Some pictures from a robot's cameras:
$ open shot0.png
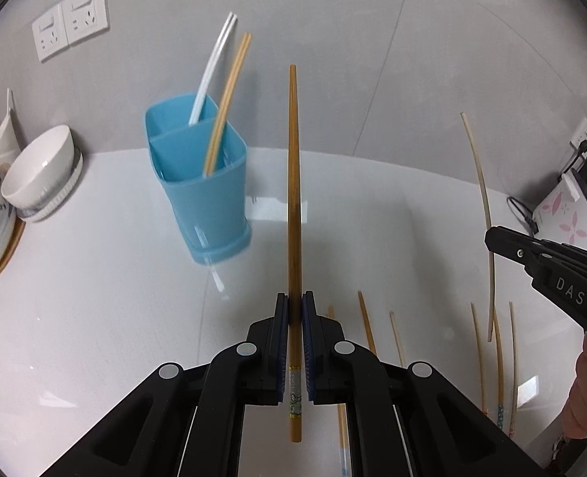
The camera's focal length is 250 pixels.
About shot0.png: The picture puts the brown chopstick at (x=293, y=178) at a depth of 0.135 meters.
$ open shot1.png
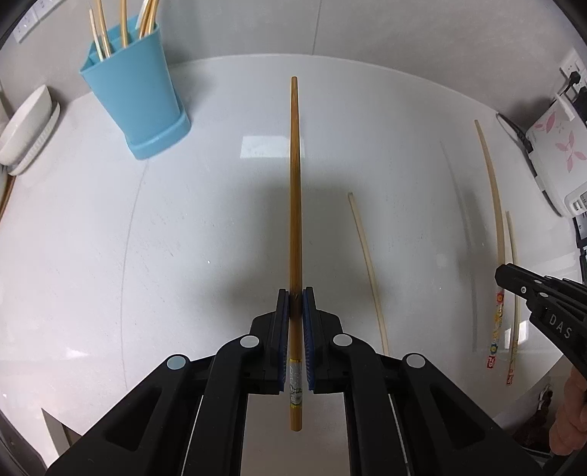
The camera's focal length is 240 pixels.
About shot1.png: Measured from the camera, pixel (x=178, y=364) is 0.061 meters away.
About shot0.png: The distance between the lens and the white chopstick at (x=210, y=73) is 0.230 meters.
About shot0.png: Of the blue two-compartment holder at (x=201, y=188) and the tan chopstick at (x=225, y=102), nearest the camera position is the blue two-compartment holder.
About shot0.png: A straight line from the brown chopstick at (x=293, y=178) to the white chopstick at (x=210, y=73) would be 0.207 meters long.
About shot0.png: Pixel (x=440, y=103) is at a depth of 0.292 meters.
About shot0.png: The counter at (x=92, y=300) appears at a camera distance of 0.226 meters.
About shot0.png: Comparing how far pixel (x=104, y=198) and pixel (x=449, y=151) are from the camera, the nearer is pixel (x=104, y=198).
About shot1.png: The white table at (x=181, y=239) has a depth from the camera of 0.194 meters.
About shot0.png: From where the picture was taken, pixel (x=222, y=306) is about 0.252 meters away.
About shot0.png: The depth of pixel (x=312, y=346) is 0.081 meters.
